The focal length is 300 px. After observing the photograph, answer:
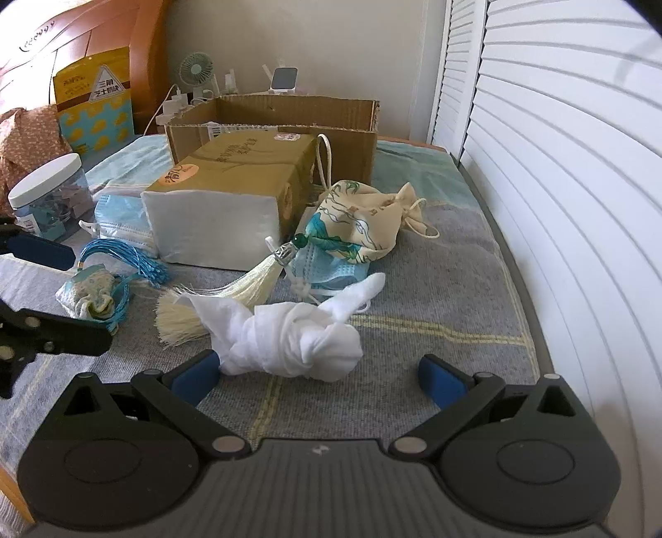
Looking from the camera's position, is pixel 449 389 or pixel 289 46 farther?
pixel 289 46

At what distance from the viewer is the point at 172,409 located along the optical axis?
6.4 centimetres

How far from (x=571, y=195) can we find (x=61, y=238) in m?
0.46

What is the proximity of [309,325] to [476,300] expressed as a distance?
0.12m

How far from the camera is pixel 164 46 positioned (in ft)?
2.19

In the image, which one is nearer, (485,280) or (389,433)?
(389,433)

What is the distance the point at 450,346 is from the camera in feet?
0.53

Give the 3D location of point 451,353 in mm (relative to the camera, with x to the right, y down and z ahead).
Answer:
(73, 38, 158)

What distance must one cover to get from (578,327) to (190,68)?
37.53 inches

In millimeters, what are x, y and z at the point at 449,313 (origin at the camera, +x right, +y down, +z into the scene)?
(80, 17, 177)

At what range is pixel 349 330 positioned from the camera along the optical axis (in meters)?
0.13

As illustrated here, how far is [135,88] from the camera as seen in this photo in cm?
68.2

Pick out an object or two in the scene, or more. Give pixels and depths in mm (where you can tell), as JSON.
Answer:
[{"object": "open cardboard box", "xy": [290, 124]}, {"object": "printed drawstring bag", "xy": [360, 224], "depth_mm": 160}, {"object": "blue cord", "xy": [141, 260]}, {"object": "cream tassel", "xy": [258, 281], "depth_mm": 169}, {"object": "white-lidded jar", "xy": [50, 195]}, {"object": "knotted white cloth", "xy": [290, 335], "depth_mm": 126}]

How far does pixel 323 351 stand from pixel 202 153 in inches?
7.15

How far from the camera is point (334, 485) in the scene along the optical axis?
45mm

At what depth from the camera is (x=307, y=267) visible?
0.570 ft

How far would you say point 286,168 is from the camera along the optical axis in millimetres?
190

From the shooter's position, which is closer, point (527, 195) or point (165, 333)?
point (165, 333)
